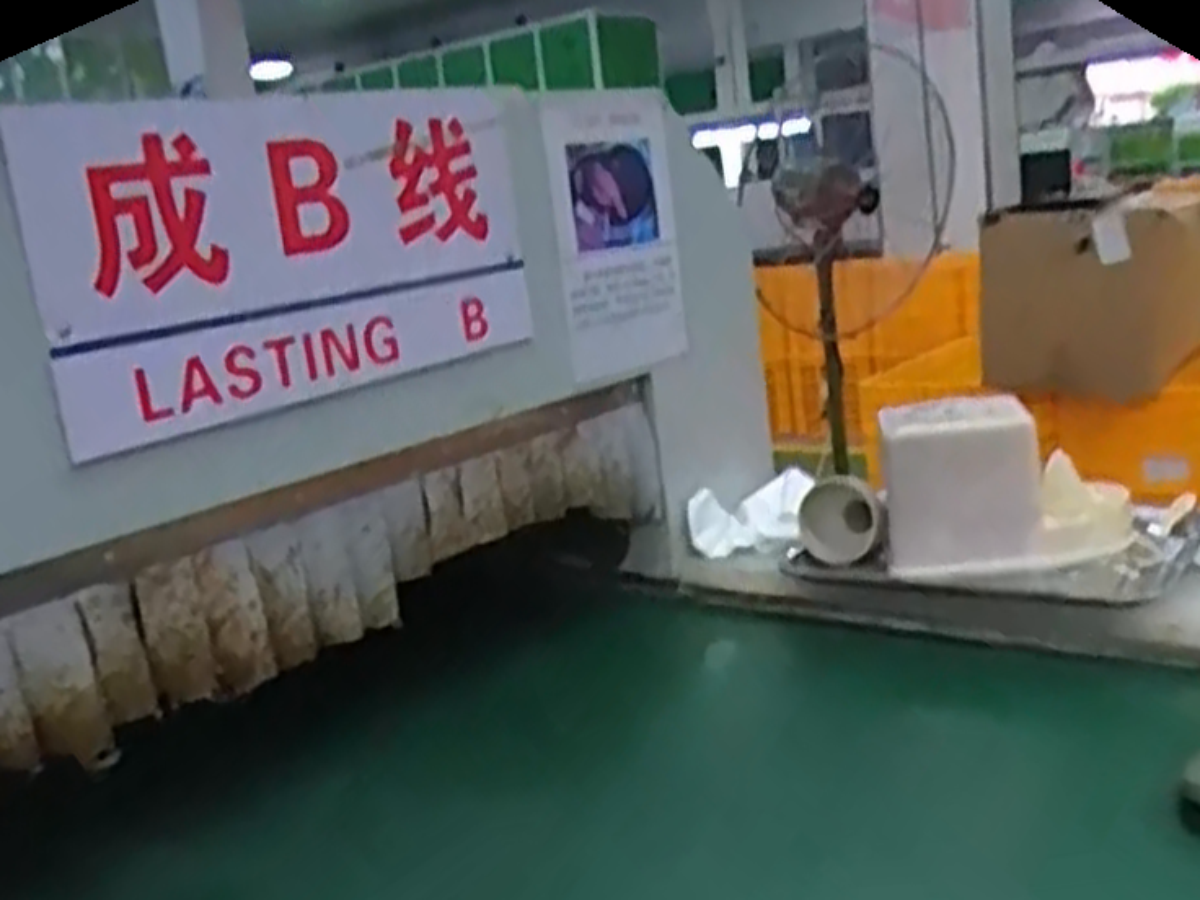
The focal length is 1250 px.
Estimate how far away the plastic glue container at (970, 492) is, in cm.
123.6
